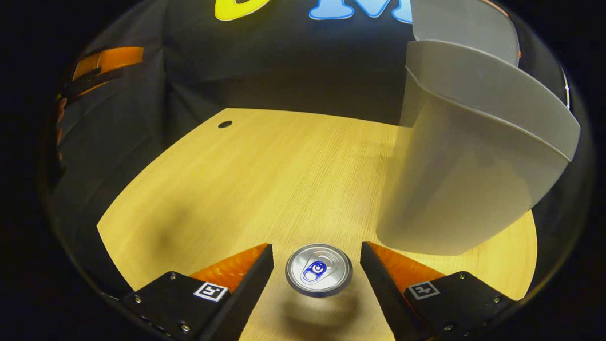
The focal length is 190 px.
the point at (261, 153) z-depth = 456 mm.
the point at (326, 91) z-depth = 508 mm.
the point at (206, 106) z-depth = 710 mm.
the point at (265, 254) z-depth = 129 mm.
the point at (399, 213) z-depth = 185 mm.
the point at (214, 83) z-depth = 598 mm.
